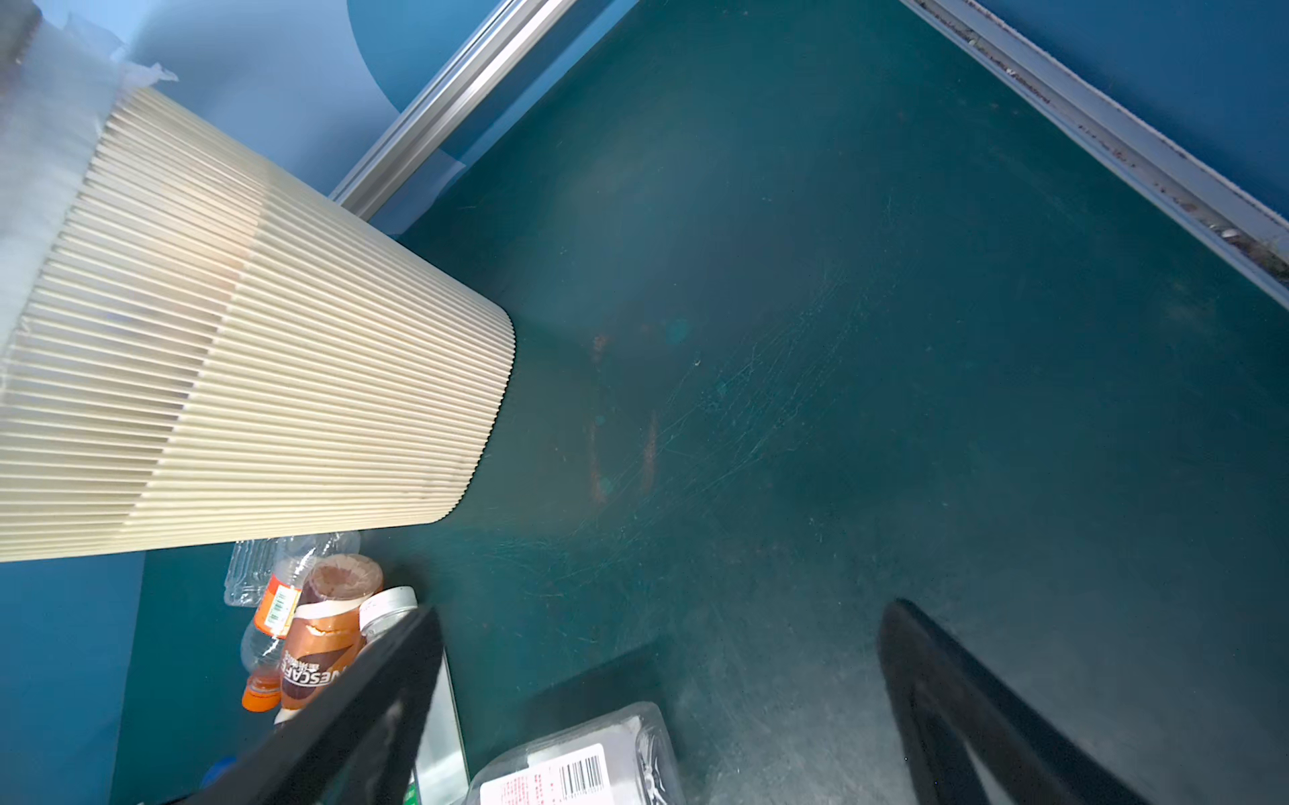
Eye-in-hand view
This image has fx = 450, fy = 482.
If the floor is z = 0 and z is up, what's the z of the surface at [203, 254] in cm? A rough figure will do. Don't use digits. Twenty-one centimetres
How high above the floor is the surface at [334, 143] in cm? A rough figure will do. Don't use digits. Eleven centimetres
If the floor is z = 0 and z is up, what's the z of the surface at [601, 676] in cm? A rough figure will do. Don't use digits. Zero centimetres
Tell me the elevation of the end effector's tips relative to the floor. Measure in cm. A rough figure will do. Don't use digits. Nineteen centimetres
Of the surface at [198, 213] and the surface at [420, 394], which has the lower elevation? The surface at [420, 394]
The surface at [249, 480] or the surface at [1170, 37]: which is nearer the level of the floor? The surface at [1170, 37]
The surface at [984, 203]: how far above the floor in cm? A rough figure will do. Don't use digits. Zero centimetres
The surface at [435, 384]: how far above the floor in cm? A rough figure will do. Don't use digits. Seven centimetres
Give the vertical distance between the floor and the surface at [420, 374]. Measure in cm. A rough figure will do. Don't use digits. Eight centimetres
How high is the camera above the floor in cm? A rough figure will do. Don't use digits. Twenty-eight centimetres
